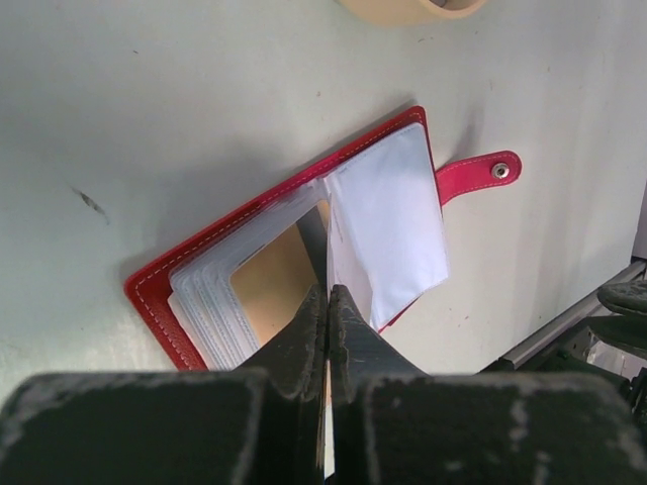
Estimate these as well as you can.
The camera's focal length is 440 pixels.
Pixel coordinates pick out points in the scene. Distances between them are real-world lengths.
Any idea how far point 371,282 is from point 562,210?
around 9.5 inches
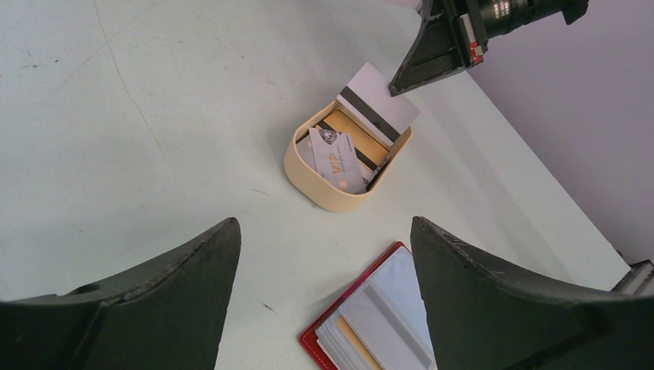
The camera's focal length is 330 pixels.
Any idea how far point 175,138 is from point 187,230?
around 4.0 inches
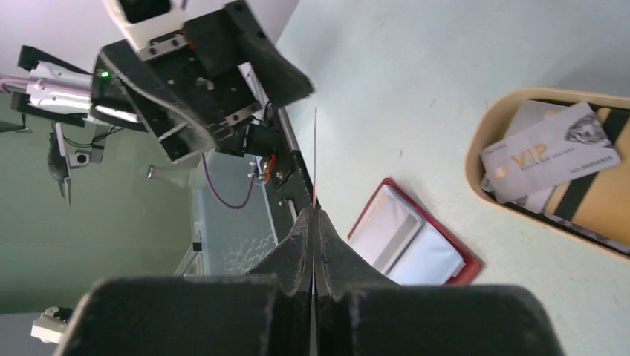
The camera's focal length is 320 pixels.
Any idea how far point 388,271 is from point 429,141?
around 6.4 inches
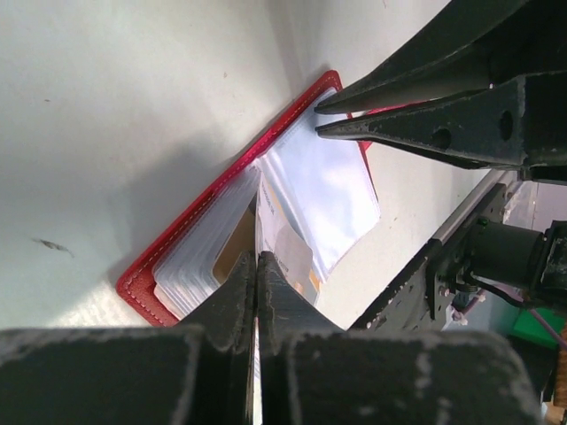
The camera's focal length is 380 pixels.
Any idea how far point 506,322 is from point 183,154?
around 28.4 inches
